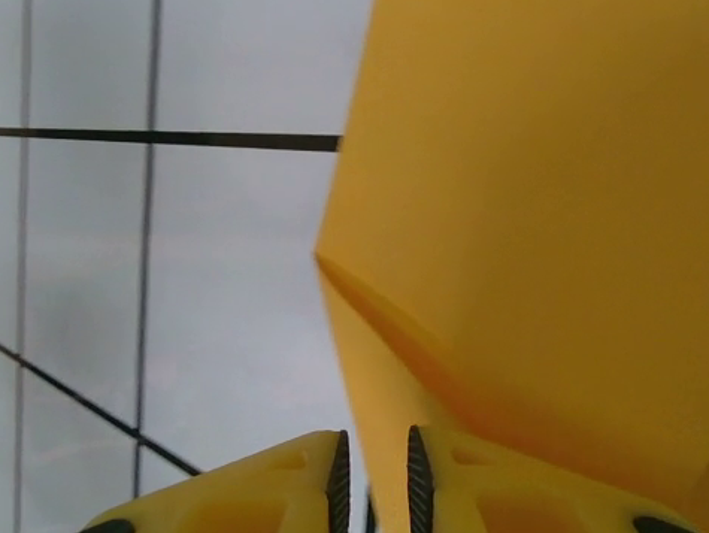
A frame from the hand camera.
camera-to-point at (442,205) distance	11.5 cm
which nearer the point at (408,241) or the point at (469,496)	the point at (469,496)
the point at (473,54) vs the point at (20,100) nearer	the point at (473,54)
